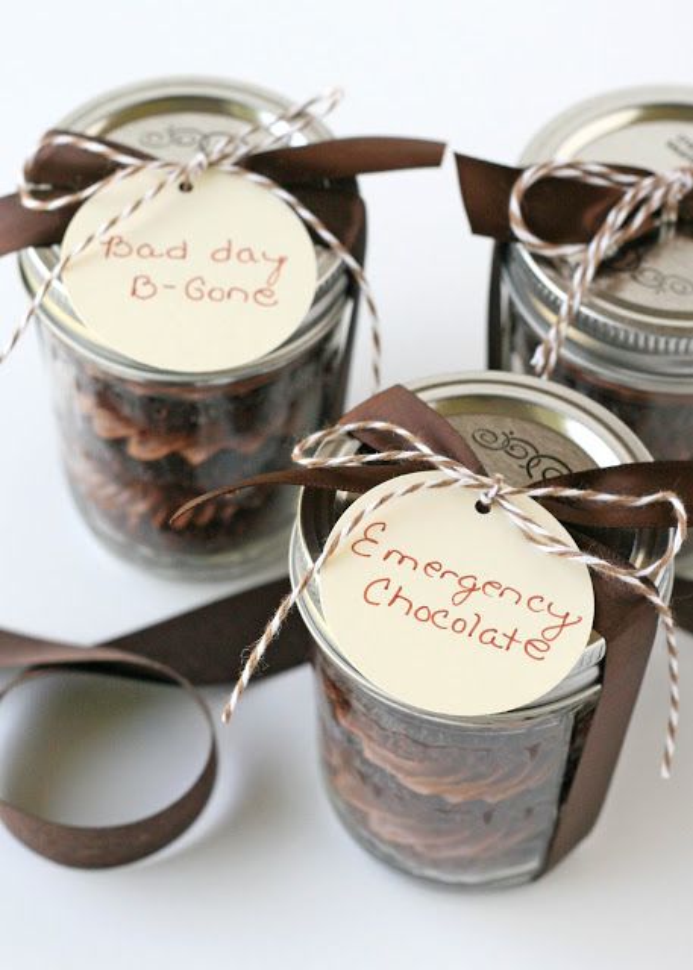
the silver metal jar lid at 505,447, width
0.083 meters
the cream circular gift tag at 454,602 how wide
0.058 meters
I'd like the distance from the camera to the silver metal jar lid at 505,447.
0.602 meters
How long would a straight line from the chocolate-filled jar at 464,758 to the cream circular gift tag at 454,602 be?
0.039 meters
